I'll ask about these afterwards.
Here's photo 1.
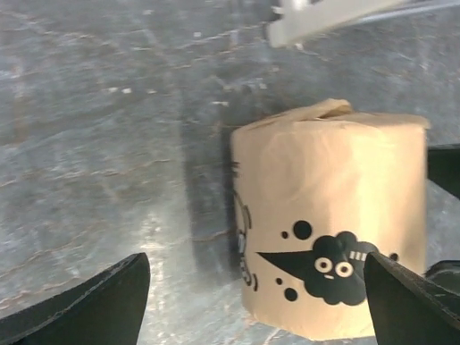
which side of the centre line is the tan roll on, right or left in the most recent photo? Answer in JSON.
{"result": "right"}
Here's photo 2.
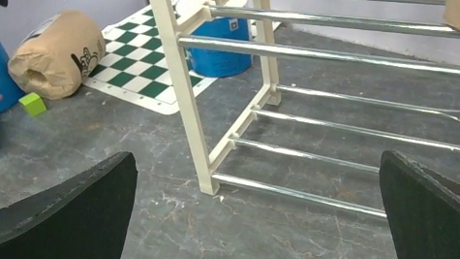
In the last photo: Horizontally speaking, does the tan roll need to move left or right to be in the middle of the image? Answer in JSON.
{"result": "right"}
